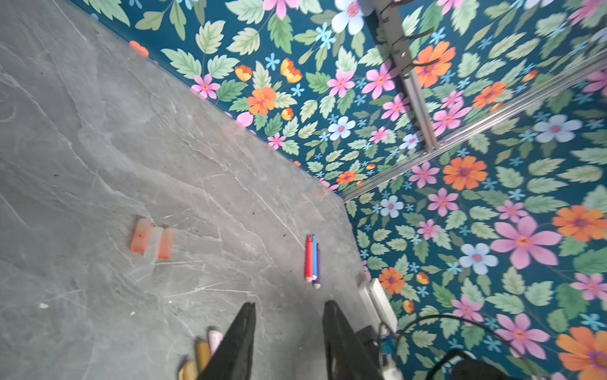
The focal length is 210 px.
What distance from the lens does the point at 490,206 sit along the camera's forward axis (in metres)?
0.675

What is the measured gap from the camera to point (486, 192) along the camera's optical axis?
27.21 inches

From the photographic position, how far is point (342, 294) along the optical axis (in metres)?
0.597

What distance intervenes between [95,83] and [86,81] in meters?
0.010

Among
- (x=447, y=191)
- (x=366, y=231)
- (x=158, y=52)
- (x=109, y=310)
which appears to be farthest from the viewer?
(x=366, y=231)

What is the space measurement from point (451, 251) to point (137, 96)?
0.928 meters

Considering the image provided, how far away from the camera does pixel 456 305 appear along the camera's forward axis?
0.659m

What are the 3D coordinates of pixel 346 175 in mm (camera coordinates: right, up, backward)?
(230, 65, -888)

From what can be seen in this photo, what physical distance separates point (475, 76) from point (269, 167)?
63.3cm

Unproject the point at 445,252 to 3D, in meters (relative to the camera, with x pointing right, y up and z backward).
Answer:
(0.524, -0.188, -0.714)

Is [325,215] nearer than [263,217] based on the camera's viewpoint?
No

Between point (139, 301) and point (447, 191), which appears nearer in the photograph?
point (139, 301)

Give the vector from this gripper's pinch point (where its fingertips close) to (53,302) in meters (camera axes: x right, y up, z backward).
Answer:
(-0.215, -0.042, -0.097)

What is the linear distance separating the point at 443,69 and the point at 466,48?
0.182ft

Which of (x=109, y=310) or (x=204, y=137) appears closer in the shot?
(x=109, y=310)

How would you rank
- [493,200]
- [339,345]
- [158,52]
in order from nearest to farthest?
1. [339,345]
2. [158,52]
3. [493,200]

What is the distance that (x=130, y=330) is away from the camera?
22.4 centimetres

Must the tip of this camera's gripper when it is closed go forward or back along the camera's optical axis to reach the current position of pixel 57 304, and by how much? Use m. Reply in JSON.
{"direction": "forward", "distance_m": 0.099}

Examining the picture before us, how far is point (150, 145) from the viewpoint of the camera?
334 millimetres

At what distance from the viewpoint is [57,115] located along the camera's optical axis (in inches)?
10.03

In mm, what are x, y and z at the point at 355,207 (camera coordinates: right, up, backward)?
(293, -63, -969)

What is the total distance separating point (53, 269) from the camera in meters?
0.200

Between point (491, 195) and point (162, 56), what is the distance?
983 mm

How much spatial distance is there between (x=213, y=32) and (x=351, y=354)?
1.734 feet

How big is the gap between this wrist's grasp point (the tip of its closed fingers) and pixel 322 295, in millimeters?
470

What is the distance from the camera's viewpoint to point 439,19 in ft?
1.533

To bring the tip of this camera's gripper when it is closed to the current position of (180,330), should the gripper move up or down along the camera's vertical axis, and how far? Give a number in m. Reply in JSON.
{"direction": "down", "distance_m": 0.106}
